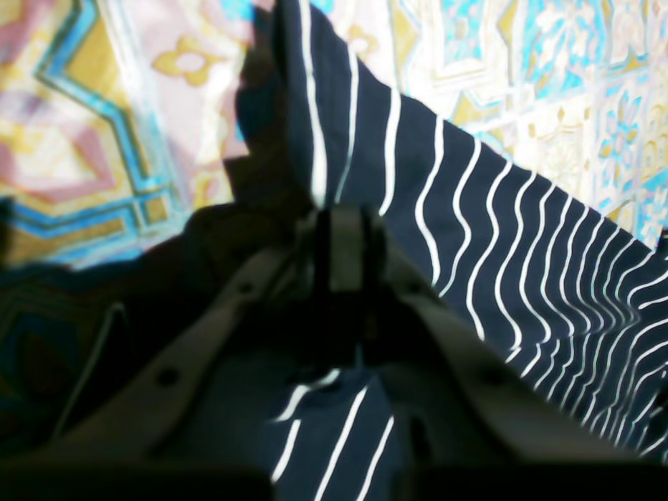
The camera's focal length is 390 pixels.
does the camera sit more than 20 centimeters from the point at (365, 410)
no
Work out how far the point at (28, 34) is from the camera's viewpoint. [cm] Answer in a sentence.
Measured from the camera, the point at (28, 34) is 8.9 centimeters away.
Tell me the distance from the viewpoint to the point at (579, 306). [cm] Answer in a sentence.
In this image, the depth of the point at (579, 306) is roughly 26.2 centimeters.
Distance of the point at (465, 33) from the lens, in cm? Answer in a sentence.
Looking through the camera, the point at (465, 33) is about 16.5 centimeters away.
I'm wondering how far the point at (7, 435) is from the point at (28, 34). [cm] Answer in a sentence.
The estimated distance from the point at (7, 435) to the point at (28, 34) is 9.6 centimeters.
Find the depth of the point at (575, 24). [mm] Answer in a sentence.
The distance between the lens and the point at (575, 24) is 209 millimeters.
